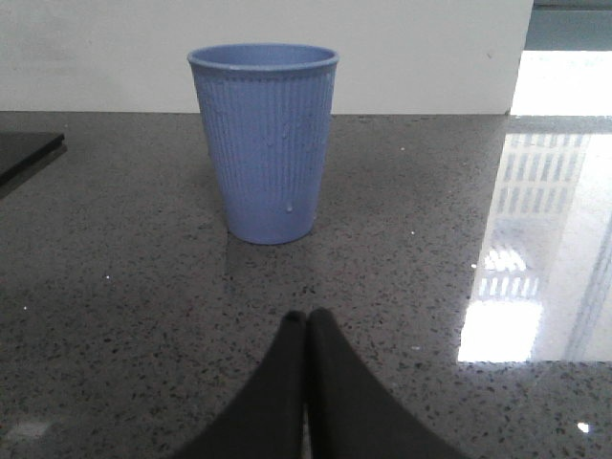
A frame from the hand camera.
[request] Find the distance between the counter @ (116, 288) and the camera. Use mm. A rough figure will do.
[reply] approx. 246 millimeters
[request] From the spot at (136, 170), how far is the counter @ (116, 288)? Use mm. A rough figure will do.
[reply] approx. 172 millimeters
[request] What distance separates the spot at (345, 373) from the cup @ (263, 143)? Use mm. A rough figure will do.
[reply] approx. 163 millimeters
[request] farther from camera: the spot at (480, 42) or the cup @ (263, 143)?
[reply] the spot at (480, 42)
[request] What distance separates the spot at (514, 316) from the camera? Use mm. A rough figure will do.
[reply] approx. 229 millimeters
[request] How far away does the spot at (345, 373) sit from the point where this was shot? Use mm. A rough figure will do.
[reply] approx. 84 millimeters
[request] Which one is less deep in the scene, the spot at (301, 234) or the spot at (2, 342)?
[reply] the spot at (2, 342)
